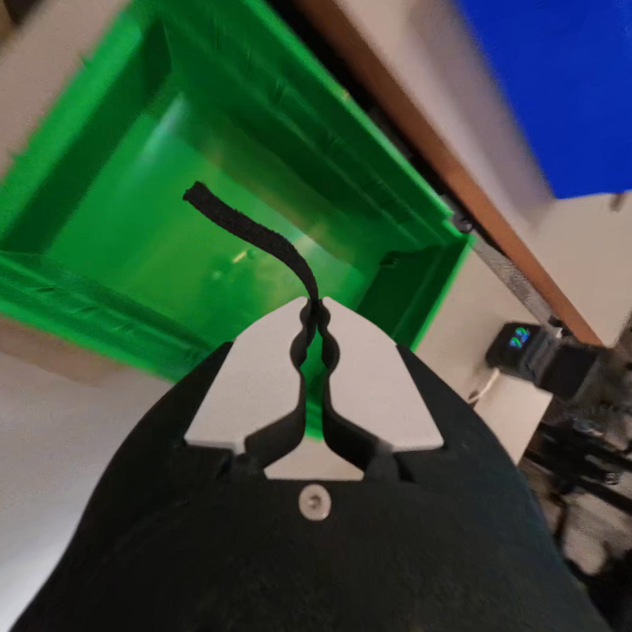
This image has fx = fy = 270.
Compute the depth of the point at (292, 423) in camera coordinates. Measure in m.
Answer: 0.071 m
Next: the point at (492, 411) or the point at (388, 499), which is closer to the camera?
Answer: The point at (388, 499)
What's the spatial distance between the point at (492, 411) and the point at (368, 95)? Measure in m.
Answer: 0.457 m
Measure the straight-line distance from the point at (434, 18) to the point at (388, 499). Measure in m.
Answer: 0.389 m
